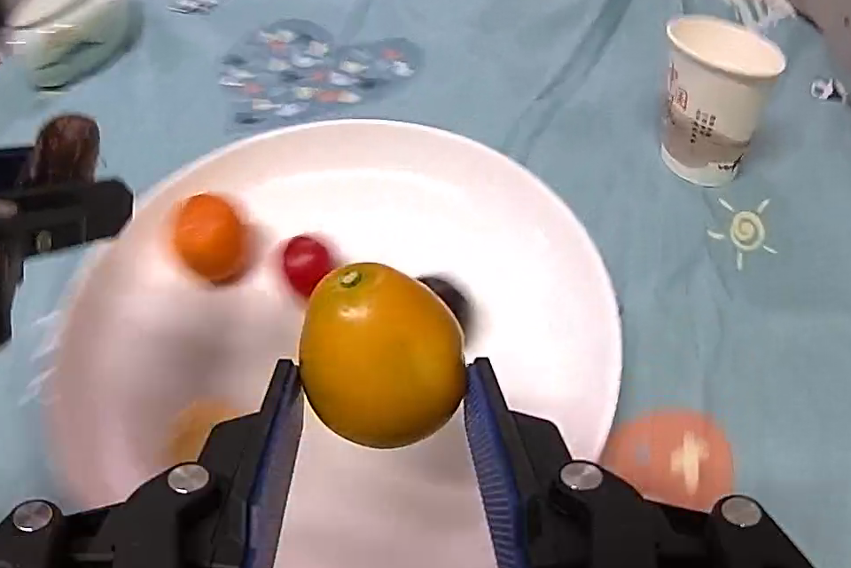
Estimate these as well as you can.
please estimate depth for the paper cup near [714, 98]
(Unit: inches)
9.6in.

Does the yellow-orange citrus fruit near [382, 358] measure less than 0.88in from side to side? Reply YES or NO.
NO.

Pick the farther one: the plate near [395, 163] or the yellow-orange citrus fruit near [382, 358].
The plate.

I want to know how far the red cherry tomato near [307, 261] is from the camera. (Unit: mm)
246mm.

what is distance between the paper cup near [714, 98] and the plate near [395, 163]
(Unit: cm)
17.8cm.

